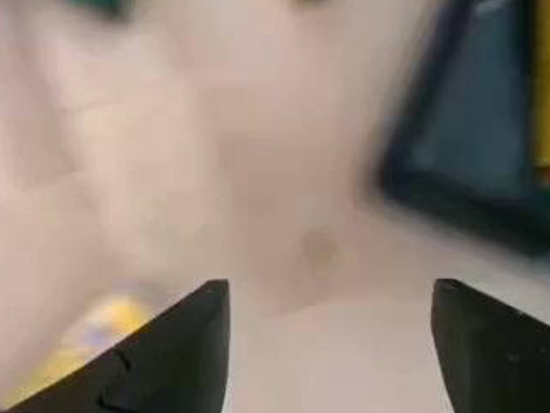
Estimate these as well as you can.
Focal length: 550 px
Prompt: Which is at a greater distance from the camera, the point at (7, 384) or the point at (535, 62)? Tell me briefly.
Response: Looks like the point at (7, 384).

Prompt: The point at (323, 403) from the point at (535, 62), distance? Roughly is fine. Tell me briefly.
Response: Straight line: 0.14 m.

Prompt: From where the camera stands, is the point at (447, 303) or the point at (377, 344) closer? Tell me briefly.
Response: Closer: the point at (447, 303)

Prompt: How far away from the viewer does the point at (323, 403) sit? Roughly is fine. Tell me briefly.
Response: The point at (323, 403) sits about 0.21 m away.

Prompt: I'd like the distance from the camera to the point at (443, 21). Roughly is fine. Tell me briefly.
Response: About 0.19 m.

